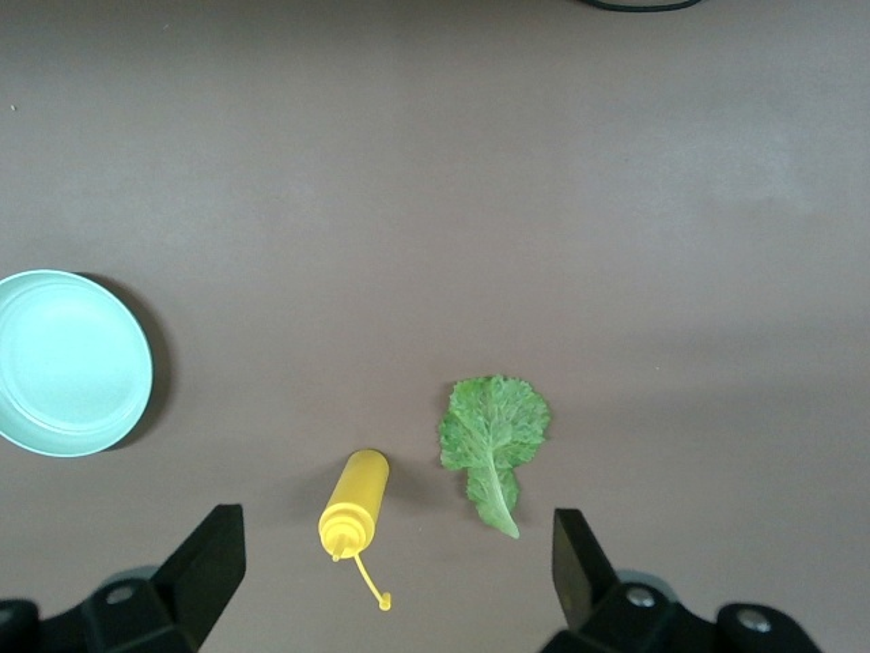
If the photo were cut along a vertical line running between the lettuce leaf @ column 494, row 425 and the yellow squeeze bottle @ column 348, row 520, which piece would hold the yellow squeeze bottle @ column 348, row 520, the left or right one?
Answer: left
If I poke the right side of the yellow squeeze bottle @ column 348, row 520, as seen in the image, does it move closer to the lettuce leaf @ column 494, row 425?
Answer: no
